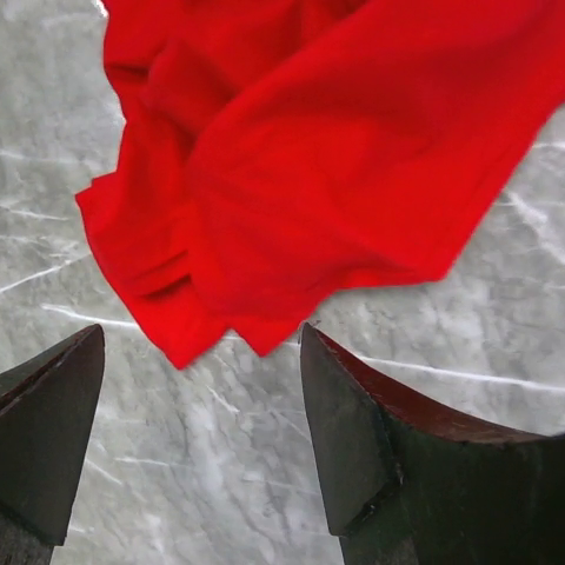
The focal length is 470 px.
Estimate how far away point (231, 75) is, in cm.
15.1
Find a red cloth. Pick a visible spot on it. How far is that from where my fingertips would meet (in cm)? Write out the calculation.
Where the fingertips would meet: at (199, 337), depth ≈ 14.9 cm
Red cloth: at (318, 147), depth ≈ 16.0 cm
Forward = object depth - fingertip depth = 16.0 - 14.9 = 1.1 cm
Right of the fingertips ≈ 4.1 cm
Down from the fingertips ≈ -6.4 cm
Distance = √(forward² + right² + down²) = √(1.1² + 4.1² + (-6.4)²) = 7.7 cm
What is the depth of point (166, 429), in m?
0.248
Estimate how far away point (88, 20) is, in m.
0.230
